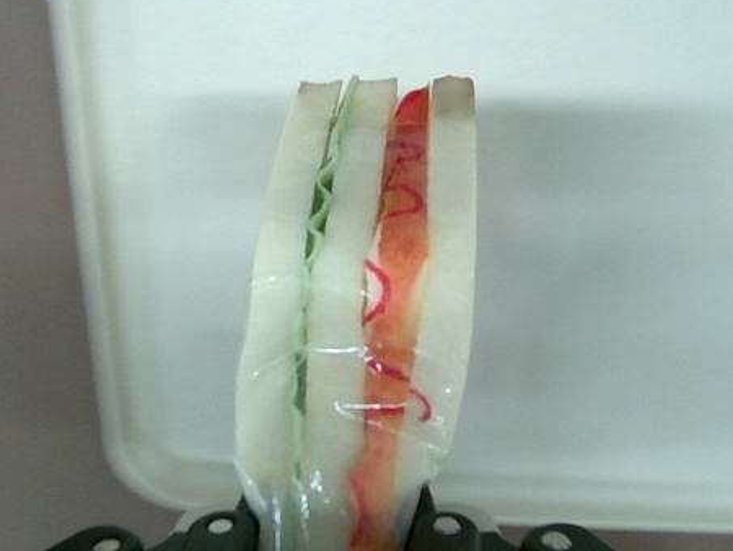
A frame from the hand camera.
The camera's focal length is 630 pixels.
Q1. Which is further into the scene, pixel [629, 424] or pixel [479, 26]?
A1. Pixel [629, 424].

Q2. ok so pixel [507, 72] and pixel [362, 105], which one is further away from the camera in this shot
A2. Pixel [507, 72].

Q3. the depth at pixel [580, 173] in inches?
A3. Around 9.0 inches.

Q4. Quick one: depth of pixel [43, 486] in inches?
A4. Around 11.9 inches.

Q5. What's the depth of pixel [417, 287] in this frame in inches?
A5. Around 5.0 inches.

Q6. Can you estimate how far pixel [43, 486] is from pixel [507, 72] in inches?
A6. Around 10.8 inches.

Q7. In the actual world, pixel [362, 105] is how far from pixel [417, 287] in inches?
A7. Around 1.9 inches.

